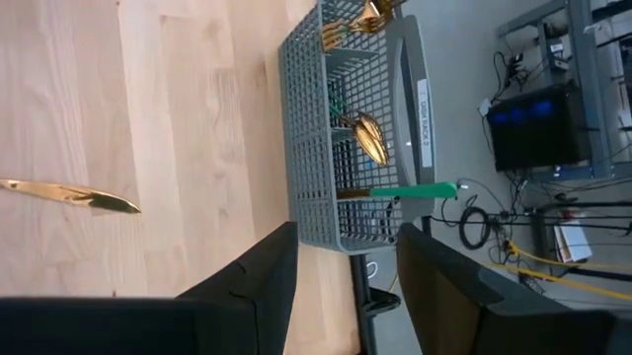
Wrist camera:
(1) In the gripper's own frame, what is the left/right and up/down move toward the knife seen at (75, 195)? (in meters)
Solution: Left 0.282 m, down 0.084 m.
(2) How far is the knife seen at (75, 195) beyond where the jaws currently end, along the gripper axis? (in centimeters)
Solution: About 22.7 cm.
